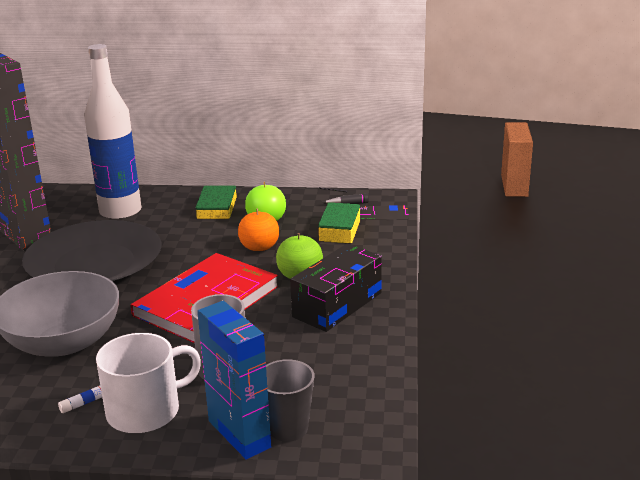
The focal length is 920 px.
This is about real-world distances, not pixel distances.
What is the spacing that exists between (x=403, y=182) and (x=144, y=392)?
3.237 feet

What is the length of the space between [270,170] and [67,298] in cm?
70.9

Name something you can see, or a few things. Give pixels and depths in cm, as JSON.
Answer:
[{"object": "box", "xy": [235, 378], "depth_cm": 102.0}, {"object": "book", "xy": [198, 284], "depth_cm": 138.2}]

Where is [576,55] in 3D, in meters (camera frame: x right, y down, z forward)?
(1.092, -0.785, 3.899)

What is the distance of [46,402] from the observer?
3.844 ft

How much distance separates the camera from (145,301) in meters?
1.34

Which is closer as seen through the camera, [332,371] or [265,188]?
[332,371]

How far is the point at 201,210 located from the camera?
1.61 meters

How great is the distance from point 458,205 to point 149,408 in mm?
2381

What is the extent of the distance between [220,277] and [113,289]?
0.17m

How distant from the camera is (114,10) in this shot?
5.991 ft

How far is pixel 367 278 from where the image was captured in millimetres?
1342

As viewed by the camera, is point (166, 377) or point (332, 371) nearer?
point (166, 377)

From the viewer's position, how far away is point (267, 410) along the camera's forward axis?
41.60 inches

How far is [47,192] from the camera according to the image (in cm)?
173.8

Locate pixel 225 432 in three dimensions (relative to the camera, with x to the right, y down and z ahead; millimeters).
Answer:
(-113, 230, 1094)

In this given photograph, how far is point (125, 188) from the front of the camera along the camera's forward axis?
5.292 feet

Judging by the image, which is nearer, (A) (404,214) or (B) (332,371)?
(B) (332,371)
